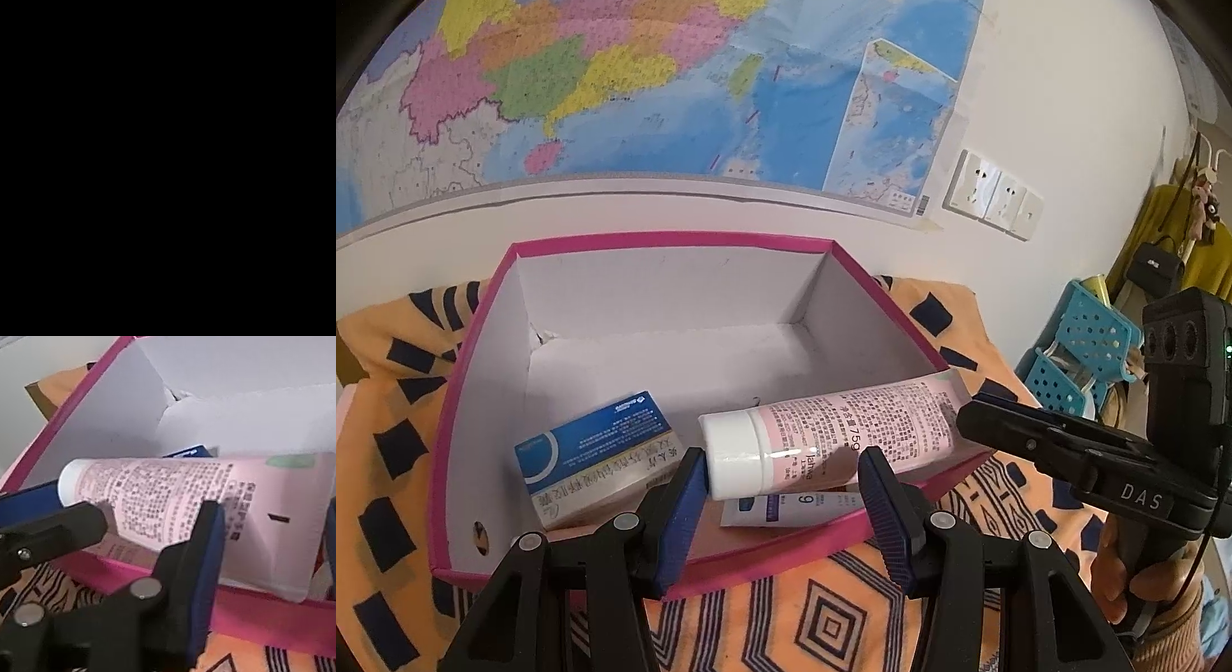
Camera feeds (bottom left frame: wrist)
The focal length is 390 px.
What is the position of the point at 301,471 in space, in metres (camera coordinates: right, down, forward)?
(0.043, -0.010, 0.121)

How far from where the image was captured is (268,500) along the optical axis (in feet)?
0.41

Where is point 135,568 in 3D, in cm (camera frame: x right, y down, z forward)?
(-1.5, 2.9, 17.4)

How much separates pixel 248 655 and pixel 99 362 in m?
0.29

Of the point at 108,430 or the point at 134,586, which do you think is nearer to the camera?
the point at 134,586

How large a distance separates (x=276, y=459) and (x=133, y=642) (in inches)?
3.25

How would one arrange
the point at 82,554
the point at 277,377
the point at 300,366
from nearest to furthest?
the point at 82,554 → the point at 300,366 → the point at 277,377

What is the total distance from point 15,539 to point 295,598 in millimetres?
109

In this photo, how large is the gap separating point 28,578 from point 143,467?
0.958 ft

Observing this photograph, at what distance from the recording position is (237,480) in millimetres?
133

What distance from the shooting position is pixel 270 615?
0.490ft

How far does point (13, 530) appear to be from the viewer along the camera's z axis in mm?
157

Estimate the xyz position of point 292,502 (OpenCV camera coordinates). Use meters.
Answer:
(0.039, 0.000, 0.121)

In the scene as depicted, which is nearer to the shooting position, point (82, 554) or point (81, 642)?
point (81, 642)

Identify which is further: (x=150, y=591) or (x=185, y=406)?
(x=185, y=406)

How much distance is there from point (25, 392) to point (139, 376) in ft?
1.67

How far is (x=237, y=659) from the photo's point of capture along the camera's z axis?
23.2 centimetres

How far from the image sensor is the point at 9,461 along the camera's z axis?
1.35 metres

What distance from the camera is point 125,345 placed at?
0.39 metres

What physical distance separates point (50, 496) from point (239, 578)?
0.423ft

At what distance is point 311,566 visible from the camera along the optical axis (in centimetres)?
11.7

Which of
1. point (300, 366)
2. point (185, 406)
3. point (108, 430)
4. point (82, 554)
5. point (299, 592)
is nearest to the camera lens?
point (299, 592)

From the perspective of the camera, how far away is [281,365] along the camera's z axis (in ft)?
1.09
